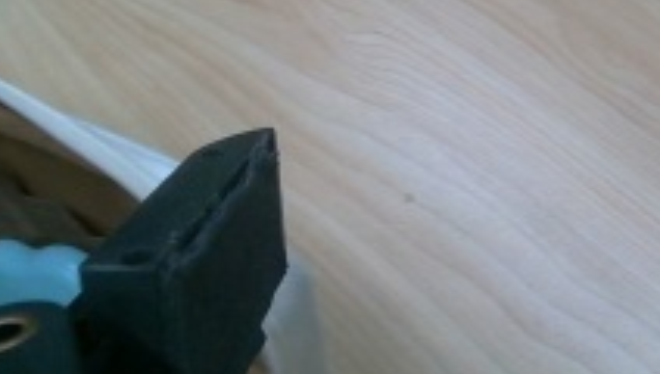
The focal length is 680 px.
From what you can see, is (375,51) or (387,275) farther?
(375,51)

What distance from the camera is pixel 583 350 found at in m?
0.231

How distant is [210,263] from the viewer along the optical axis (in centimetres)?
7.8

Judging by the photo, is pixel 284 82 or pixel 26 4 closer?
pixel 284 82

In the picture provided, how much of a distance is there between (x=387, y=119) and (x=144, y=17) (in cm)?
13.8

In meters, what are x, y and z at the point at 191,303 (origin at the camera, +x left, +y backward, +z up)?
(0.013, -0.074, -0.012)

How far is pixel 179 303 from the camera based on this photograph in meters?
0.072

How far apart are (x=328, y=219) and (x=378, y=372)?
0.063m

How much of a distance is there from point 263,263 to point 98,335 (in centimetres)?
2.5

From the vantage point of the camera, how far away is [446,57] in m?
0.310

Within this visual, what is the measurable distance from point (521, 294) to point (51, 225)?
0.522 ft

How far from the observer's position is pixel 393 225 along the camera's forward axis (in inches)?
10.53

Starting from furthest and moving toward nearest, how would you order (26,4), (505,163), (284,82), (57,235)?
1. (26,4)
2. (284,82)
3. (505,163)
4. (57,235)

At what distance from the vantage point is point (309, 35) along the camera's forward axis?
327mm

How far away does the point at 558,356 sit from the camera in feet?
0.759

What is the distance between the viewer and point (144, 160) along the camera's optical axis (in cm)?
16.6

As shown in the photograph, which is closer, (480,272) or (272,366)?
(272,366)

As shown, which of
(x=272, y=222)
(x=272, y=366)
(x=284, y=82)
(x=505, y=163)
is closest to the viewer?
(x=272, y=222)

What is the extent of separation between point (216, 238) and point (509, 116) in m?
0.229

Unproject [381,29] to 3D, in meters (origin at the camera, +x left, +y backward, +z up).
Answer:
(-0.025, -0.324, 0.076)

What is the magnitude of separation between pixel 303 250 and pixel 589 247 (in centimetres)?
11.0

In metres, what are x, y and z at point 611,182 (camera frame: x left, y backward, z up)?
(-0.115, -0.263, 0.001)

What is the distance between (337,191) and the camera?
0.279 meters
